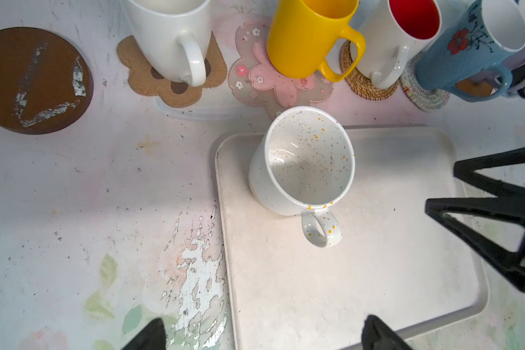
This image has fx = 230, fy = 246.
(1) If this image were spun half a turn, would the gripper appear left of the yellow glazed mug at (309, 27)?
Solution: no
(2) When laying out callouts, which side of the cream-white speckled ceramic mug at (301, 163), right or left, is nearer the gripper?
Solution: left
